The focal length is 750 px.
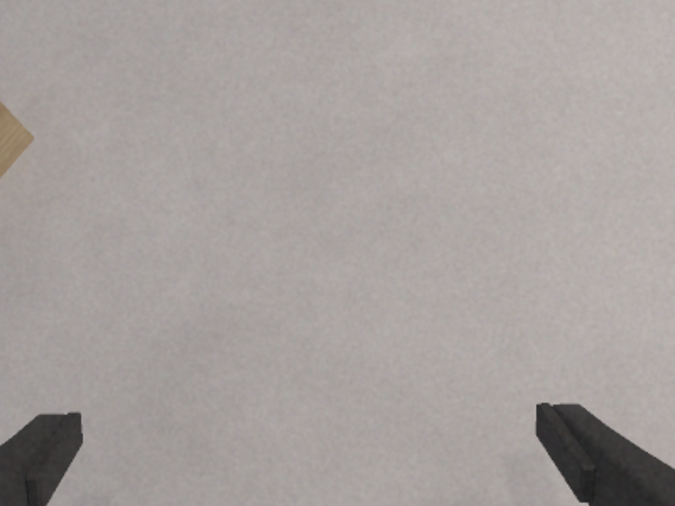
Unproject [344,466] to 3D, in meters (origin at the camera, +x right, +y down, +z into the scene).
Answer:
(0.001, 0.046, 0.164)

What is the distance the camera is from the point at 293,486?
0.165 metres

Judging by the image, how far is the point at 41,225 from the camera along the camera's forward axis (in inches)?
8.60

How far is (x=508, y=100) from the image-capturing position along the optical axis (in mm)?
201

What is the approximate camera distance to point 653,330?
0.536ft

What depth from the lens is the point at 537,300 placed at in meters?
0.172

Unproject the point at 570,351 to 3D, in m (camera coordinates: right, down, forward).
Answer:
(0.050, 0.021, 0.165)

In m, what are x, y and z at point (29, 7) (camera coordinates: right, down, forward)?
(-0.115, -0.092, 0.272)

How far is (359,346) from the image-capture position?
0.580ft

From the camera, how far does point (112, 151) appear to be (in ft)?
0.742

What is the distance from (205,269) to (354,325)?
0.145 feet

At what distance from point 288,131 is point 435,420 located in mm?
93

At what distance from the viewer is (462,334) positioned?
0.566 feet

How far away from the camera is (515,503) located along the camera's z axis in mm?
153

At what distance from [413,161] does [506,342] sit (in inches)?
2.17
